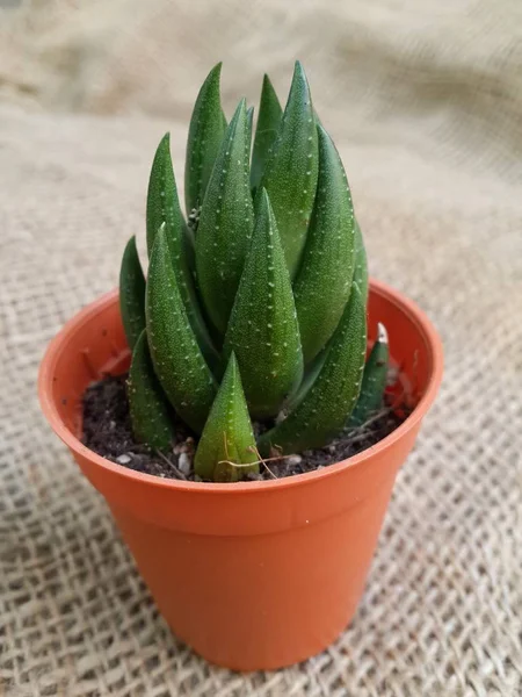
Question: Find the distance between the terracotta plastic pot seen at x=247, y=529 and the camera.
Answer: 17.1 centimetres.

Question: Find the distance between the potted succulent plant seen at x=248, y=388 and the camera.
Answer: 17.7 centimetres.

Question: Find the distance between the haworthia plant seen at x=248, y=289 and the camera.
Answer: 16.6 centimetres.

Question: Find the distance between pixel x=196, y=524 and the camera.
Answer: 17.1 centimetres.

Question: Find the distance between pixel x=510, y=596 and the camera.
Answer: 21.7 centimetres.

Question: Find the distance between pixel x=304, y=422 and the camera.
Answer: 18.0 centimetres.

